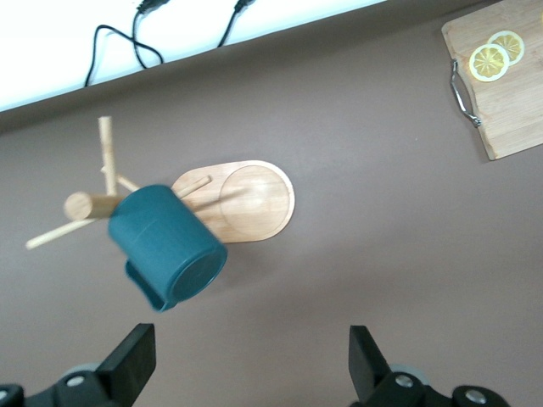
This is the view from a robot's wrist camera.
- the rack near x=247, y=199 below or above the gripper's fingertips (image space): above
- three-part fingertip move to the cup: left: 9 centimetres, up: 2 centimetres and forward: 15 centimetres
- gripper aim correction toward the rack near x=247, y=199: left: 4 centimetres and up: 4 centimetres
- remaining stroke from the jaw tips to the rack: 40 centimetres
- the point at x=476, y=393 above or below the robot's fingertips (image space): below
